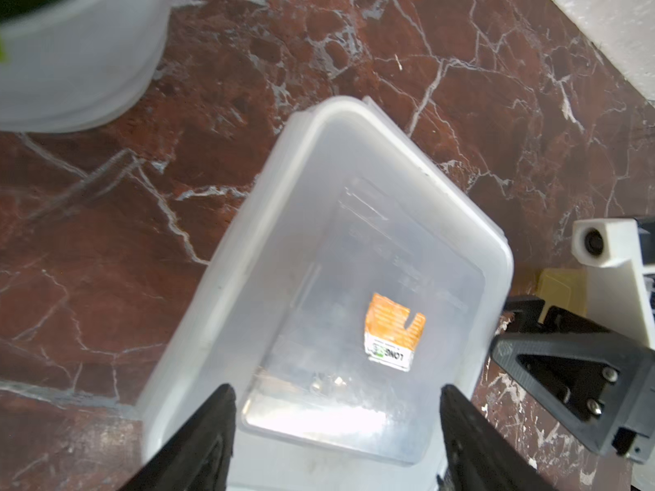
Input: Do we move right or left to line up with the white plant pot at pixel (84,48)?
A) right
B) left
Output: B) left
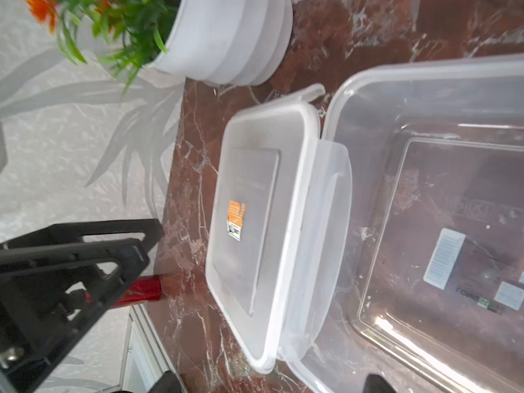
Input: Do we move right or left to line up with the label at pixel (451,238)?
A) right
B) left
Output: A) right
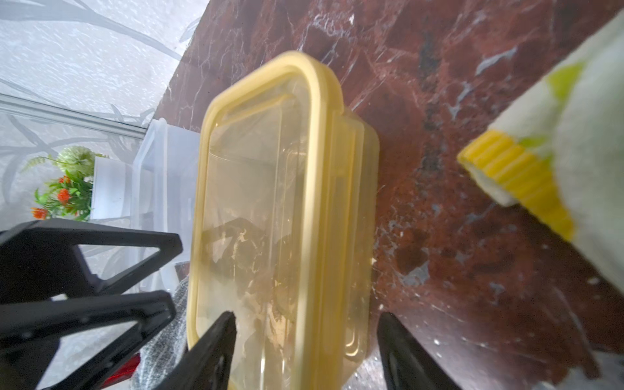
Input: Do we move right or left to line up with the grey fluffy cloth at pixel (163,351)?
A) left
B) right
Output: A) left
